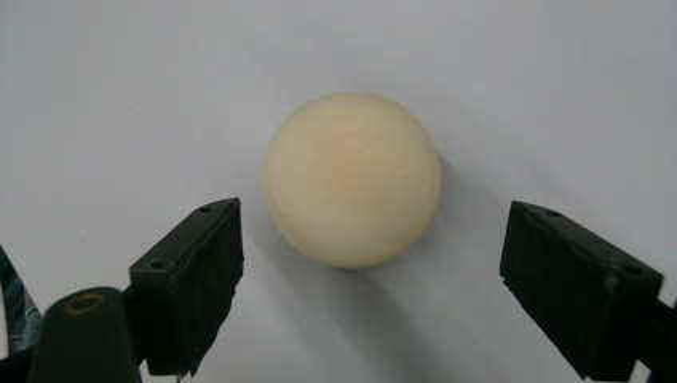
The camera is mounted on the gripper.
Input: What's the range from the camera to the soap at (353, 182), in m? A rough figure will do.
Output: 0.12
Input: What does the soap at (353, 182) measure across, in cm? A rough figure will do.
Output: 6
